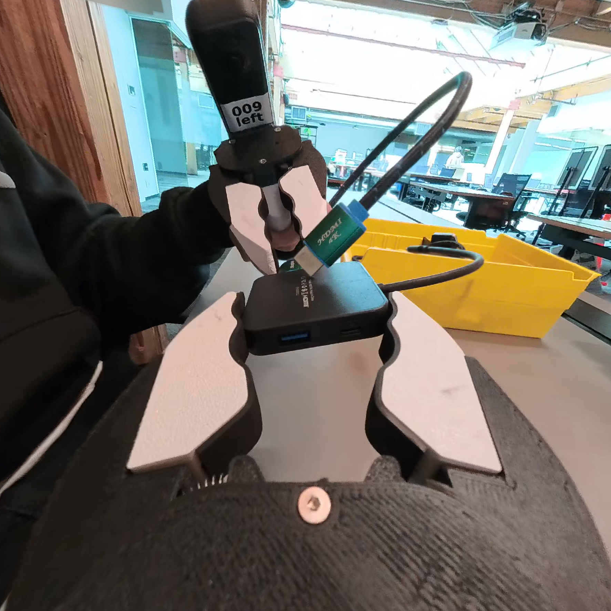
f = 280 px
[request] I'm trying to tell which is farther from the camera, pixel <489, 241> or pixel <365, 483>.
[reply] pixel <489, 241>
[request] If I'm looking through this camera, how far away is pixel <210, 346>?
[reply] approx. 9.3 cm
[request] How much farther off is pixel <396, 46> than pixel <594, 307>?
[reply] approx. 431.8 cm
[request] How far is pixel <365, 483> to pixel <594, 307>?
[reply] approx. 68.9 cm
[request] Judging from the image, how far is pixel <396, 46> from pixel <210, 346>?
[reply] approx. 668.6 cm
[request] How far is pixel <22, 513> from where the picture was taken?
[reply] approx. 18.9 cm
